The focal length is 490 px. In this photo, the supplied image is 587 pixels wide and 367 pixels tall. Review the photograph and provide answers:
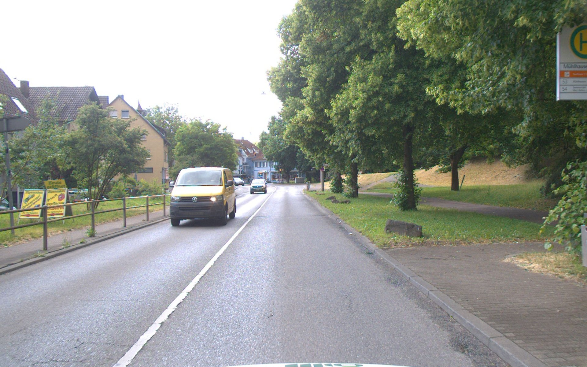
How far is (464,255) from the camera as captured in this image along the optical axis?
9.38m

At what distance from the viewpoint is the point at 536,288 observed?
656 cm

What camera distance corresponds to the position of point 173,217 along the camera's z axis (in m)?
20.4

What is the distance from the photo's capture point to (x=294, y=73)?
107ft

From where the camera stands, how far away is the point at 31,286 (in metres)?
7.35

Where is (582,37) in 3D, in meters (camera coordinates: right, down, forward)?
(3.80, -1.83, 6.59)

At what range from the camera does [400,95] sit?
16698 mm

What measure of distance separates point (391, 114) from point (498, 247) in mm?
6920

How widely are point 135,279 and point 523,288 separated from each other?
570 centimetres

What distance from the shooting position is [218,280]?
25.1ft

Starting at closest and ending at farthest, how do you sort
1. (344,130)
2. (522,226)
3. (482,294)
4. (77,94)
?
(482,294) → (522,226) → (344,130) → (77,94)

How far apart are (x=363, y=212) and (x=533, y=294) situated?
1376 cm

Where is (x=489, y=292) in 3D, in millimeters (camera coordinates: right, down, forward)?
(2492, 1390, 6427)

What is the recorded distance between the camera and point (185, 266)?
29.3 feet

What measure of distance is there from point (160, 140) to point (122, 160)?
4826 cm

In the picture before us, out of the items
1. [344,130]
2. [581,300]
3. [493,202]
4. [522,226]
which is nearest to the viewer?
[581,300]

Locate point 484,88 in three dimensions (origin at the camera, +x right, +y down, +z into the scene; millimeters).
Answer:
(3291, -1560, 8748)

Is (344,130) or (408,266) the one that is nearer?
(408,266)

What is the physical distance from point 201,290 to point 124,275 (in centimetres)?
188

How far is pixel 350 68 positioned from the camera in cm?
1925

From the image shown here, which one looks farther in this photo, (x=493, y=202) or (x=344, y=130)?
(x=493, y=202)

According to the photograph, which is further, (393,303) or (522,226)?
(522,226)

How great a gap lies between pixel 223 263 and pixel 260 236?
444 centimetres
